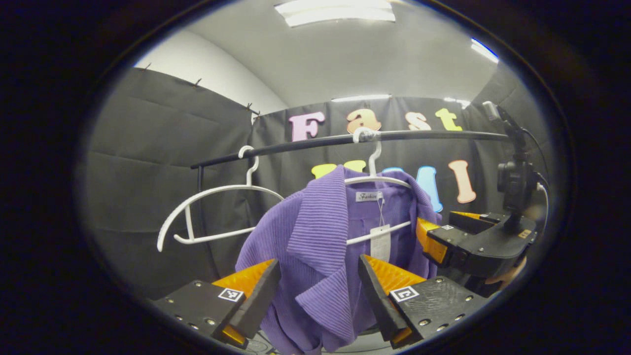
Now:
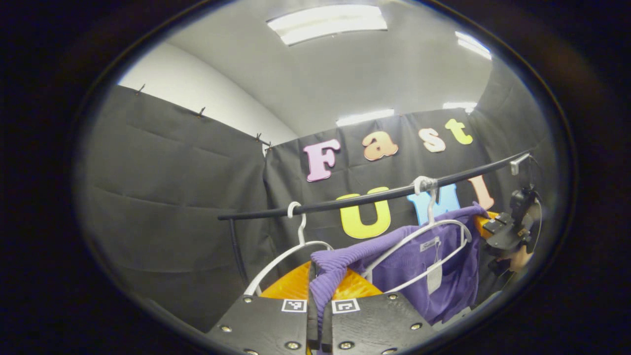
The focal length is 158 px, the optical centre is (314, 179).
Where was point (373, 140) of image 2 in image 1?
[358, 116]
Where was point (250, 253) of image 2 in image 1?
[225, 216]
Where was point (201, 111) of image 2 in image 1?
[197, 82]
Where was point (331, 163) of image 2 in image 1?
[313, 134]
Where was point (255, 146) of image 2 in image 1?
[244, 114]
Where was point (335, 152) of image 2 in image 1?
[319, 124]
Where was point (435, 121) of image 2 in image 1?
[425, 108]
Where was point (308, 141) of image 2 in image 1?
[295, 112]
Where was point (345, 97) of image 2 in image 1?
[343, 77]
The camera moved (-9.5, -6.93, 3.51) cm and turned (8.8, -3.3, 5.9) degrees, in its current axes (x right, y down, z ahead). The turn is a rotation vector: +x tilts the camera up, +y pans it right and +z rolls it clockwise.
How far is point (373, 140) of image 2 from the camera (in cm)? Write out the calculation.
Match in image 1: (358, 116)
Lens distortion: too large to triangulate
Depth: about 105.7 cm
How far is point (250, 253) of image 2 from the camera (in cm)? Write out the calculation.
Match in image 1: (225, 216)
Lens distortion: too large to triangulate
Depth: about 88.4 cm
